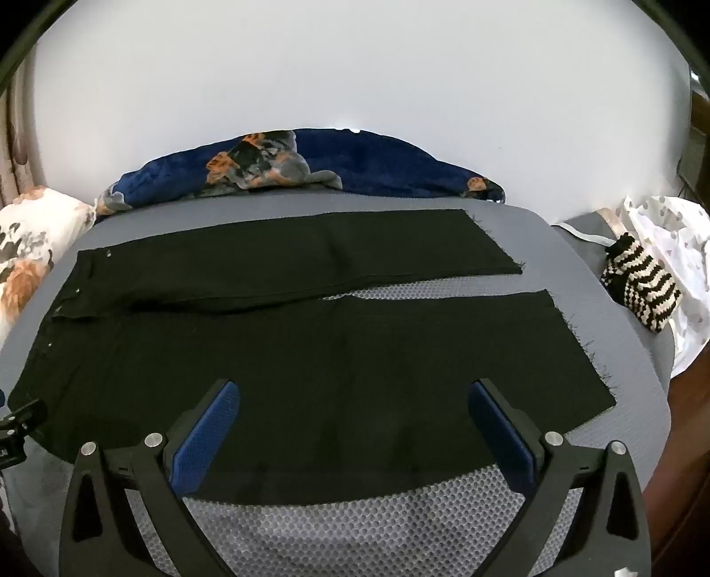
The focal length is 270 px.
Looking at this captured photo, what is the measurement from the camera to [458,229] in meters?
0.424

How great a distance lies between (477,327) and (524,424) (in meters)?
0.216

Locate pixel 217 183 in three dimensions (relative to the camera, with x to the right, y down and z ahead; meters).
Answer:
(-0.283, -0.242, 0.481)

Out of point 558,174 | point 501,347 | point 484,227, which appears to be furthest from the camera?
point 558,174

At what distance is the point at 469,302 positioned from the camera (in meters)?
0.297

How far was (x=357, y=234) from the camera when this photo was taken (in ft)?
1.290

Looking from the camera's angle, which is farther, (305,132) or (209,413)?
(305,132)

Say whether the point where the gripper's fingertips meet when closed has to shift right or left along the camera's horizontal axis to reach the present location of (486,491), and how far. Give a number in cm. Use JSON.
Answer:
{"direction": "right", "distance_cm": 9.3}

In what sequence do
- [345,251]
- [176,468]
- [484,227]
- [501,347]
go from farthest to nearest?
[484,227] → [345,251] → [501,347] → [176,468]

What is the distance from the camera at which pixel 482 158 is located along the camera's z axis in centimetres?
54.4

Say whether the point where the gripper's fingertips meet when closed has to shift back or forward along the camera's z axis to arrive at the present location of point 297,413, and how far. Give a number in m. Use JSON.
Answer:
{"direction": "forward", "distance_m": 0.061}

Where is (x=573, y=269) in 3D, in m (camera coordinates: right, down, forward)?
(0.406, -0.058, 0.383)

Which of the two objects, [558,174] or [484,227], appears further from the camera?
[558,174]

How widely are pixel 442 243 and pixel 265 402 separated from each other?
323 millimetres

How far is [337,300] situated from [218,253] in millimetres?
190

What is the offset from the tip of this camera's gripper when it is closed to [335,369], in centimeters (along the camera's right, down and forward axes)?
(-1.7, 2.1, 9.4)

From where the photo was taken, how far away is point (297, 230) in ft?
1.305

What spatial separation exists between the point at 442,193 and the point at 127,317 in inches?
23.00

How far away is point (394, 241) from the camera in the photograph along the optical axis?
0.384 meters

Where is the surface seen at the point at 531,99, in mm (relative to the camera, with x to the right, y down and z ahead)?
(436, -493, 423)

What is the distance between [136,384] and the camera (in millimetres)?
187

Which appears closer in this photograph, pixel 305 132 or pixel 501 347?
pixel 501 347

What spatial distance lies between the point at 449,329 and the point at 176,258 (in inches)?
14.31

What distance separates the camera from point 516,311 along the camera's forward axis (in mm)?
291

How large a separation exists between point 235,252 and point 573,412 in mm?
443

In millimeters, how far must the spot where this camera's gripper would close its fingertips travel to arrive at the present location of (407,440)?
89

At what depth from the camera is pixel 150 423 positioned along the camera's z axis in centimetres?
16.2
